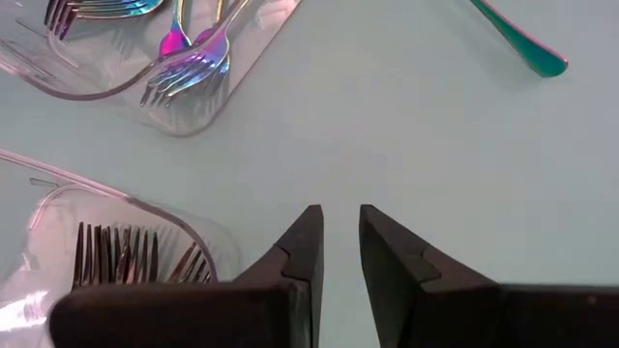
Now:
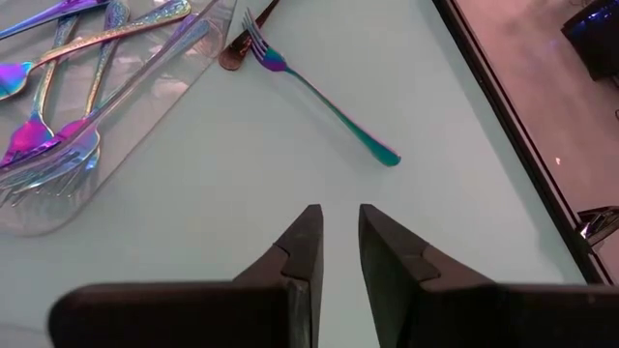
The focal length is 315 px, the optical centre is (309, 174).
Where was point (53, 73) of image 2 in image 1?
out of view
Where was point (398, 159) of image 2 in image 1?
[565, 65]
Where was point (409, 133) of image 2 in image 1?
[585, 34]
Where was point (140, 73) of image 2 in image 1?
out of view
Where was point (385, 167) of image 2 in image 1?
[543, 78]
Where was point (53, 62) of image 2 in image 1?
out of view
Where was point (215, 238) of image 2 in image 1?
[337, 149]
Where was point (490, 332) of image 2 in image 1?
on the gripper
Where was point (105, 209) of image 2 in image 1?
[237, 115]
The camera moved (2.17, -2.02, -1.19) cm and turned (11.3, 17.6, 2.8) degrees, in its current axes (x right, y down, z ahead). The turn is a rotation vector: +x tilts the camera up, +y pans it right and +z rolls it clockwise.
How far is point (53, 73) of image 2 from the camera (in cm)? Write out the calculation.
Same point in image 1: out of view, so can't triangulate
Depth ≈ 23.5 cm
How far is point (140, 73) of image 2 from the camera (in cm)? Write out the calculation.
Same point in image 1: out of view, so can't triangulate
Depth ≈ 25.8 cm
